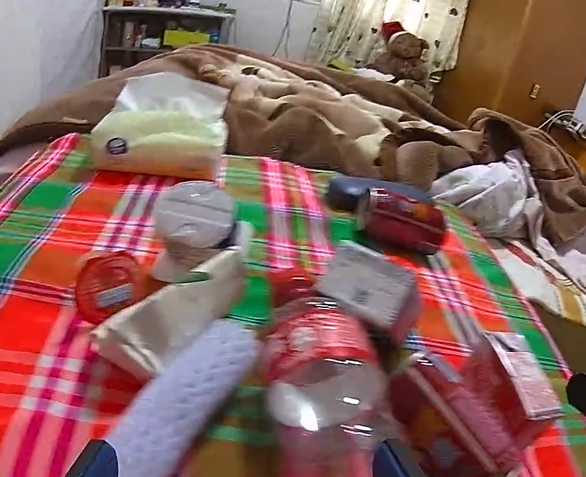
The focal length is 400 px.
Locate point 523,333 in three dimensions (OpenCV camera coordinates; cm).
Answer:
(23.2, 7.9, 34.4)

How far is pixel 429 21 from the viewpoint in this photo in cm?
230.6

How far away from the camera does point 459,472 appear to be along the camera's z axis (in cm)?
15.8

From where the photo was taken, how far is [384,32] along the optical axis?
2.365 meters

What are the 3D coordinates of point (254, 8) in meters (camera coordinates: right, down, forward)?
(-0.197, -1.537, 2.302)

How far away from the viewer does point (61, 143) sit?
1.381ft

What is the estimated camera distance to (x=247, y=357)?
0.186 meters

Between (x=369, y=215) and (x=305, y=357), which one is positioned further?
(x=369, y=215)

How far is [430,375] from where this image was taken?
0.189 m

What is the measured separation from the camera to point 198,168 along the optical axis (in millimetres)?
401

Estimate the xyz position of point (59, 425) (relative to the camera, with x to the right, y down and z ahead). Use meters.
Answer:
(-0.113, 0.086, 0.154)

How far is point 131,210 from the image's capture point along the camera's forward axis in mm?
334

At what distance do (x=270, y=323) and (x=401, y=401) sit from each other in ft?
0.263

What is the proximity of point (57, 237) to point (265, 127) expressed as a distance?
40.6cm

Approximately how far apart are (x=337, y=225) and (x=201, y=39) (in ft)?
6.821

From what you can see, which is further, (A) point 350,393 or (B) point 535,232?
(B) point 535,232

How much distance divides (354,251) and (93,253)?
18.7cm

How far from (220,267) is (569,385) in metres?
0.198

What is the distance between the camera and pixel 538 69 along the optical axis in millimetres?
1758

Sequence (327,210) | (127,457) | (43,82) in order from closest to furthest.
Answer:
(127,457), (327,210), (43,82)

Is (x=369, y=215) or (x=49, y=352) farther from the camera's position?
(x=369, y=215)

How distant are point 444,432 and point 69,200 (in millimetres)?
347

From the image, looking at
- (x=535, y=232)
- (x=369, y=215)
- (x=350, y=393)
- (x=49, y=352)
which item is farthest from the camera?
(x=535, y=232)
